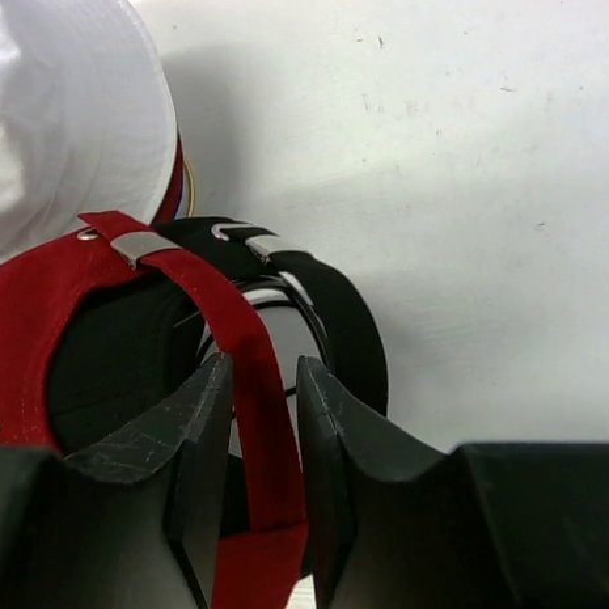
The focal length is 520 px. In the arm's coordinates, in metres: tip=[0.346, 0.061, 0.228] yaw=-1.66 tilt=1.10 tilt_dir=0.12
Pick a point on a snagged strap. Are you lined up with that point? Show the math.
Snagged strap: at (198, 284)
Spot straight below the gripper: (254, 357)
Offset right in the image ≈ -0.015 m
Offset up in the image ≈ 0.021 m
Image right, in the arm's axes = (cos(yaw), sin(yaw)) = (cos(-1.66), sin(-1.66)) = (-0.089, -0.996)
Image up, in the arm's axes = (-sin(yaw), cos(yaw)) = (0.996, -0.089)
Move = offset right × image right + offset up × image up = -0.015 × (-0.089, -0.996) + 0.021 × (0.996, -0.089) = (0.022, 0.013) m
New position = tip + move = (0.346, 0.061) + (0.022, 0.013) = (0.368, 0.074) m
Length of the move = √(0.022² + 0.013²) = 0.026 m
Lined up (within 0.02 m)? 0.026 ≥ 0.02, so no
